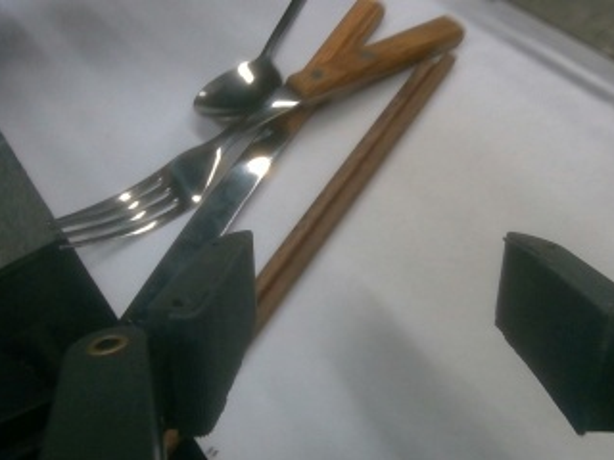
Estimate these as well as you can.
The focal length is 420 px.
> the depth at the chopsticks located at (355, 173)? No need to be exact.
17 centimeters
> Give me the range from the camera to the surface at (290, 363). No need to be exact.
14 centimeters
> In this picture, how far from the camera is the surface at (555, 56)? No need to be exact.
20 centimeters
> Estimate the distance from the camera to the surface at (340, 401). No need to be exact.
13 centimeters
